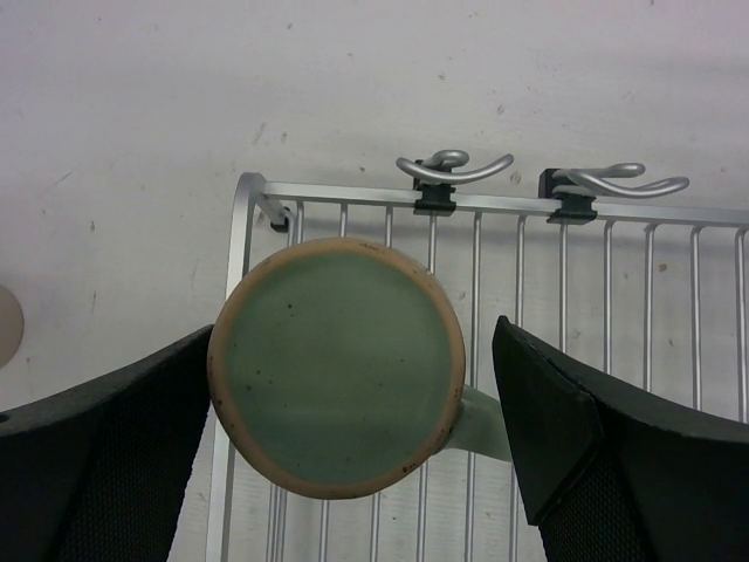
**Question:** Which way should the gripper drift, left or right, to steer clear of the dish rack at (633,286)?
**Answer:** left

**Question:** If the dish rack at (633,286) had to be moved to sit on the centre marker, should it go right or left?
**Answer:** left

